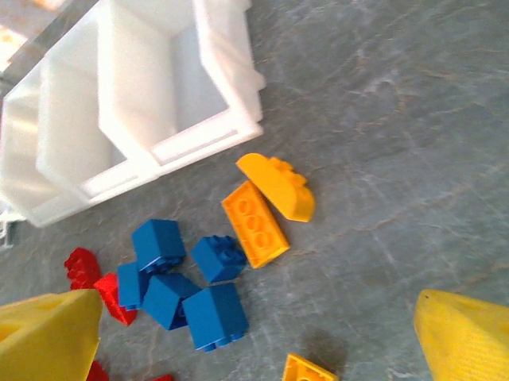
**If a horizontal line sweeps down the photo from its top edge, which would it touch first, the blue brick seen at (215, 313) or the orange lego seen at (273, 175)?**
the orange lego

**Scanning the photo bottom row first and moving up, which gets encountered earlier, the orange lego seen at (273, 175) or the yellow lego seen at (264, 242)?**
the yellow lego

